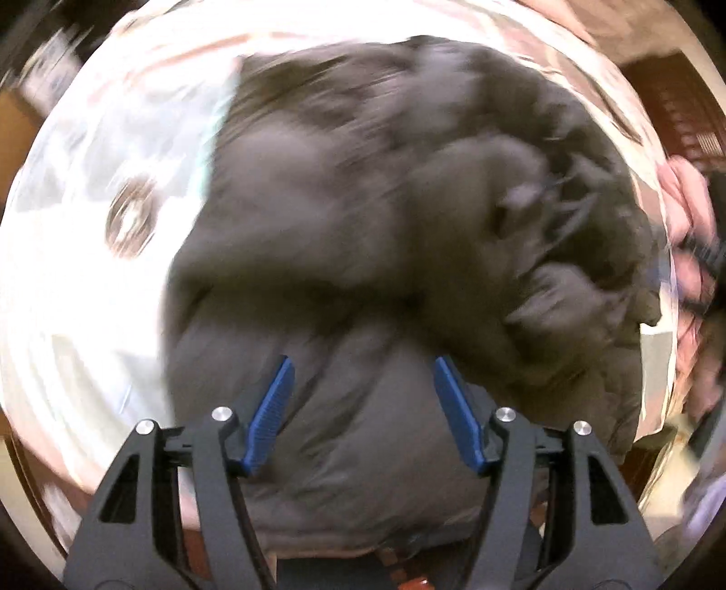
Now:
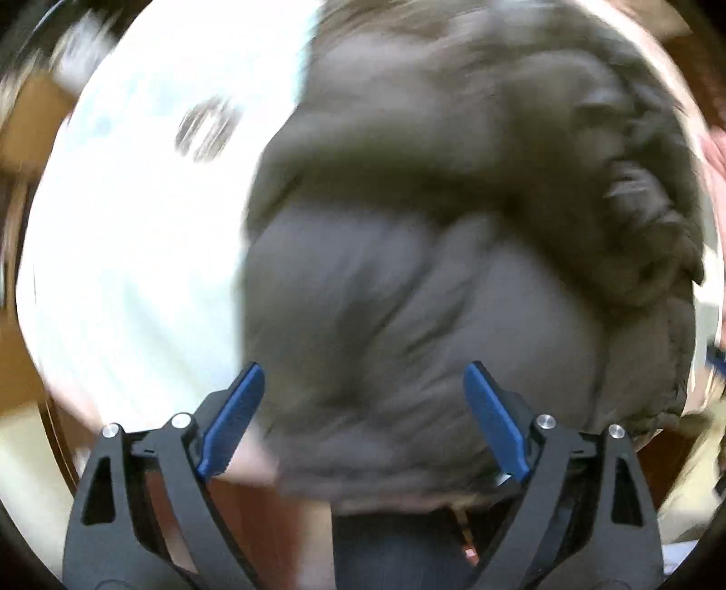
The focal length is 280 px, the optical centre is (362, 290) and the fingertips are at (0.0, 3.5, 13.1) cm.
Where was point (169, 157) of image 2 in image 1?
[97, 250]
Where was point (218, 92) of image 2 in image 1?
[143, 174]
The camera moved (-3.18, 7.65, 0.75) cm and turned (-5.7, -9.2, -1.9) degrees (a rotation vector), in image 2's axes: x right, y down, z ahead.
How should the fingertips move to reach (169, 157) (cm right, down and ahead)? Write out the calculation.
Same point in image 1: (97, 250)
Lens distortion: too large to triangulate
Depth ≈ 18.0 cm
Right of the camera ≈ -16.8 cm
Down from the camera ≈ -11.5 cm
Offset = (right, down, depth) - fingertips = (-16.8, -11.5, 18.0) - (0.0, 3.5, 13.1) = (-16.8, -15.0, 4.9) cm
Would closing now pinch that exact spot? no
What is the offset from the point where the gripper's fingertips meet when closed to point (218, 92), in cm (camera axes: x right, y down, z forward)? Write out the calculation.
Same point in image 1: (143, 174)
Lens distortion: too large to triangulate
Depth ≈ 18.3 cm
Right of the camera ≈ -13.2 cm
Down from the camera ≈ -18.2 cm
Offset = (right, down, depth) - fingertips = (-13.2, -18.2, 18.3) - (0.0, 3.5, 13.1) = (-13.2, -21.7, 5.2) cm
Would closing now pinch that exact spot? no
